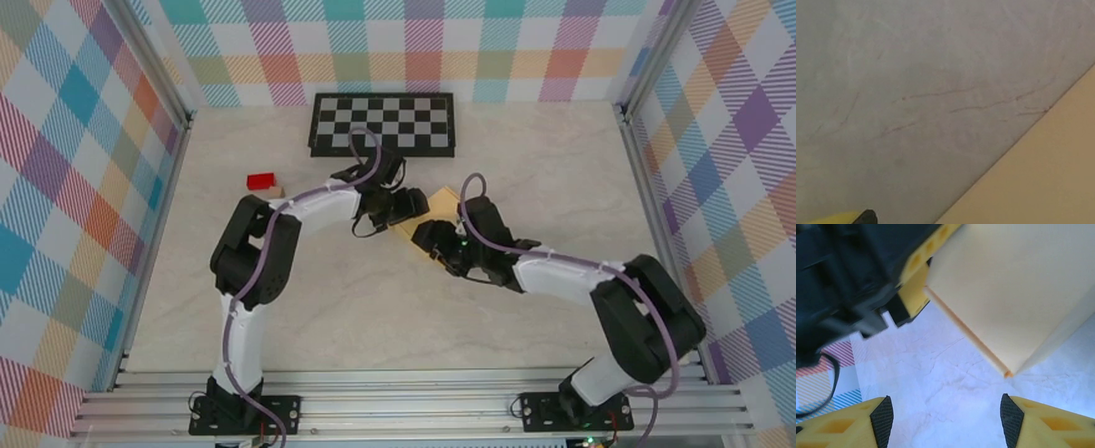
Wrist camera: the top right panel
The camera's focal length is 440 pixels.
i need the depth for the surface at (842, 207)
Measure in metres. 0.106 m
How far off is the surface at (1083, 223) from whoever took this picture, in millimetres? 86 mm
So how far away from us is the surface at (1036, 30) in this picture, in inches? 4.4 in
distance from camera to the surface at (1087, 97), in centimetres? 11.2 cm
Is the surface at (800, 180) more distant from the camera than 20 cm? no
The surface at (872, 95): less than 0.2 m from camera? yes
